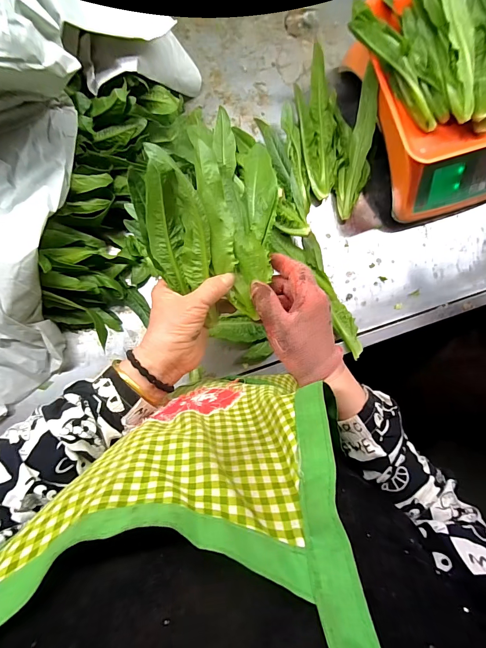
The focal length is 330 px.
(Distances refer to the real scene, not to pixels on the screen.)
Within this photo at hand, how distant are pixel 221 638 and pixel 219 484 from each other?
68 mm

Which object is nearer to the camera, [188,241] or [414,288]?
[188,241]

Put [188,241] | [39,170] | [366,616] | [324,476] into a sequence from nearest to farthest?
[366,616] < [324,476] < [188,241] < [39,170]

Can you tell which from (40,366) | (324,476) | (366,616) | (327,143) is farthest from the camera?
(327,143)

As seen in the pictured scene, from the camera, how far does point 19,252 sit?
36.1 cm

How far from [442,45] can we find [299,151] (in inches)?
7.88

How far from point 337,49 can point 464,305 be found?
48.7cm

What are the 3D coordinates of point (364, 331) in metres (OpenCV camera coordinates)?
(0.196, 0.012, 0.527)

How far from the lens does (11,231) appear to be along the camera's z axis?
365 millimetres

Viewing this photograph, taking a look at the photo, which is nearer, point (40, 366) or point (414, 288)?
point (40, 366)

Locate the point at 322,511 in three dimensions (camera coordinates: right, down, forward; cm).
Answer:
(4.3, 10.1, 17.5)

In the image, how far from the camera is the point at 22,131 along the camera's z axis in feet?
1.216

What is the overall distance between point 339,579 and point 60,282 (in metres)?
0.409

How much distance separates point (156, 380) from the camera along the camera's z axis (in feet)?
1.034

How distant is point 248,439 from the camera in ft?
0.821

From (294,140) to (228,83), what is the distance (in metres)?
0.151

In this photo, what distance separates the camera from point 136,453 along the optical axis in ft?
0.720

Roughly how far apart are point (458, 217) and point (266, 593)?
616 mm

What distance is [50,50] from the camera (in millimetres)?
300

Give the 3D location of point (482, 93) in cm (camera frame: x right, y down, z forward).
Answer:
(29.1, -28.0, 39.5)

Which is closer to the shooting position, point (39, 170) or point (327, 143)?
point (39, 170)

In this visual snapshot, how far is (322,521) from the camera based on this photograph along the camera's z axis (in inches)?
6.81

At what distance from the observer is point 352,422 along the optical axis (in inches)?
12.51
